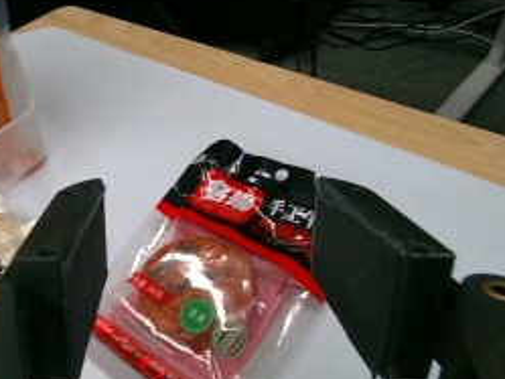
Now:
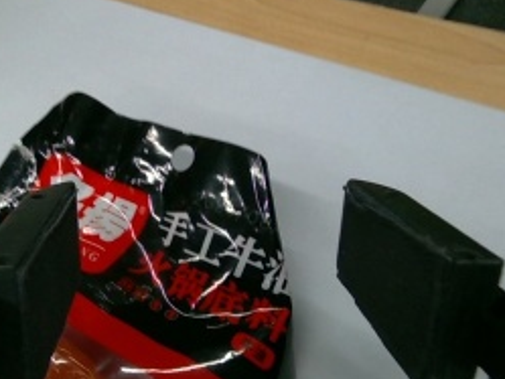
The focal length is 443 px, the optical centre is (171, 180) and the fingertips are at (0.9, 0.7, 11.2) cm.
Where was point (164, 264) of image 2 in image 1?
[272, 222]
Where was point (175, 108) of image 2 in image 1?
[272, 151]
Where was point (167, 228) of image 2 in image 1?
[272, 206]
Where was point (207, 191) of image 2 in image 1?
[294, 191]
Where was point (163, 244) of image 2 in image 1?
[270, 213]
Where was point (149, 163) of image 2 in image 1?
[263, 176]
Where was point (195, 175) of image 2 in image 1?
[288, 183]
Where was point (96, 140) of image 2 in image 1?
[235, 164]
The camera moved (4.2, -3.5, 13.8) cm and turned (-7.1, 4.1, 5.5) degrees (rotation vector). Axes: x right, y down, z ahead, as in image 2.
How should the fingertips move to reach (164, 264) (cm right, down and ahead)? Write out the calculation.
In image 1: (272, 222)
Lens distortion: small
Without the rotation = (272, 222) rotated by (7.1, -4.1, -5.5) degrees = (240, 159)
Shift in y = 159 - 264 = -105 px
Pixels from centre = 159 - 180 = -21 px
Depth = (focal length · move down - pixels from centre · move ahead) / shift = (443 · (-3.5) - (-21) · 13.8) / (-105) = (-1550.5 - (-289.8)) / (-105) = -1260.7 / (-105) = 12.0 cm
Right of the camera = (x - centre x) · depth / focal length = (164 - 171) · 12.0 / 443 = -0.2 cm
Down from the camera = (y - centre y) · depth / focal length = (264 - 180) · 12.0 / 443 = 2.3 cm
From the fingertips = (right, down, depth) - fingertips = (-0.2, 2.3, 12.0) - (0.9, 0.7, 11.2) = (-1.1, 1.6, 0.8) cm
Between the fingers? maybe
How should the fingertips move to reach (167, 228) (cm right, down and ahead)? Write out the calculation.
In image 1: (272, 206)
Lens distortion: small
Without the rotation = (272, 206) rotated by (7.1, -4.1, -5.5) degrees = (239, 143)
Shift in y = 143 - 228 = -85 px
Pixels from centre = 143 - 180 = -37 px
Depth = (focal length · move down - pixels from centre · move ahead) / shift = (443 · (-3.5) - (-37) · 13.8) / (-85) = (-1550.5 - (-510.6)) / (-85) = -1039.9 / (-85) = 12.2 cm
Right of the camera = (x - centre x) · depth / focal length = (167 - 171) · 12.2 / 443 = -0.1 cm
Down from the camera = (y - centre y) · depth / focal length = (228 - 180) · 12.2 / 443 = 1.3 cm
From the fingertips = (right, down, depth) - fingertips = (-0.1, 1.3, 12.2) - (0.9, 0.7, 11.2) = (-1.0, 0.6, 1.0) cm
Between the fingers? maybe
